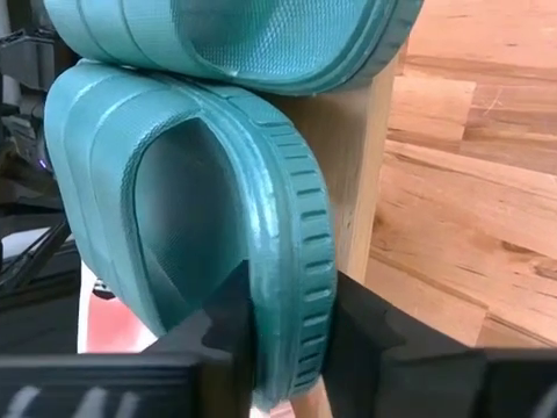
**I want the one farther from the camera, pixel column 490, row 73 or pixel column 303, row 224.**
Pixel column 490, row 73

**Depth-wise, pixel column 356, row 346 or pixel column 511, row 148: which comes first?**
Pixel column 356, row 346

**Estimate depth: pixel column 266, row 265.**
7.7 cm

**Camera-to-pixel column 486, row 226 range?**
24.5 cm

**Report the depth value at pixel column 501, row 116.**
22.9 cm

